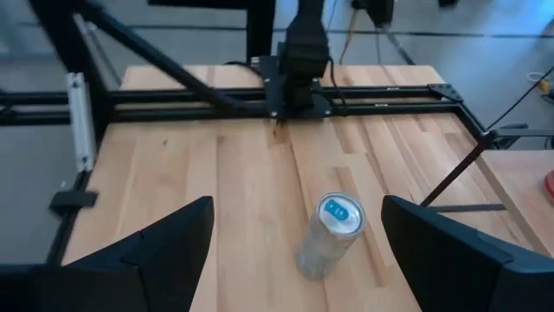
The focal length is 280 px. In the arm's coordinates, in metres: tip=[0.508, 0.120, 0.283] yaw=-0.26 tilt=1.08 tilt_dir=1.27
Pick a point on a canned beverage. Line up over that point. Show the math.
Canned beverage: pixel (338, 220)
Spot straight below the gripper: below the image
Gap right in the image ≈ 0.064 m
Gap up in the image ≈ 0.080 m
Image right, in the arm's axes = (cos(yaw), sin(yaw)) = (cos(-0.26), sin(-0.26)) = (0.966, -0.257)
Image up, in the arm's axes = (-sin(yaw), cos(yaw)) = (0.257, 0.966)
Move = gap right × image right + gap up × image up = 0.064 × (0.966, -0.257) + 0.080 × (0.257, 0.966) = (0.082, 0.061) m
Goal = tip + move = (0.508, 0.120) + (0.082, 0.061) = (0.590, 0.181) m
Distance to move = √(0.082² + 0.061²) = 0.102 m
Lined up before moving (within 0.02 m)? 0.102 ≥ 0.02, so no
